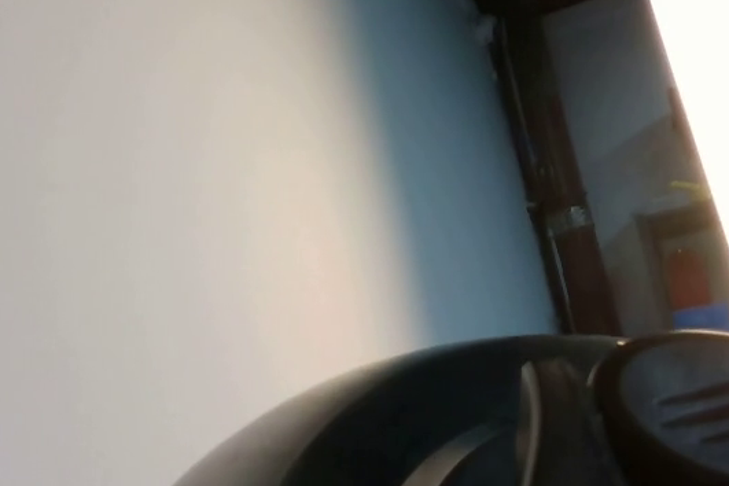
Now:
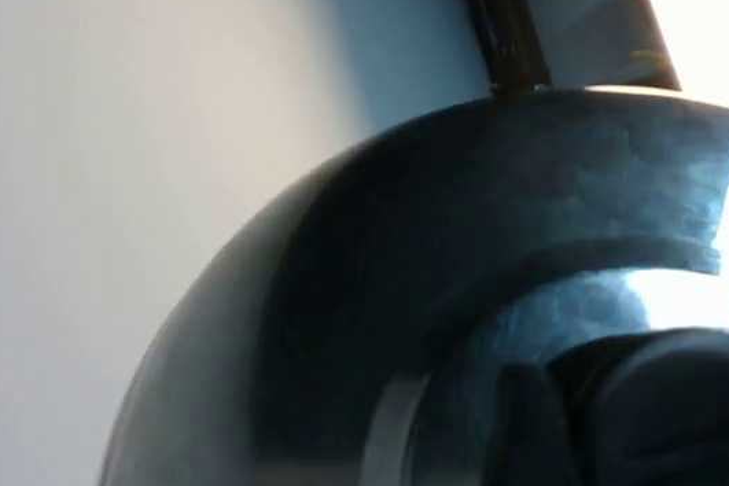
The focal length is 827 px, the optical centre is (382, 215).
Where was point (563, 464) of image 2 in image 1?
on the gripper
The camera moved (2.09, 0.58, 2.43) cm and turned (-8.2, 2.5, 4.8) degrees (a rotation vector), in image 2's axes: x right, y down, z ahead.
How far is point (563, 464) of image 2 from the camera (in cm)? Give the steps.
Same point in image 1: it moves with the camera, so can't triangulate
Depth: about 8.4 cm
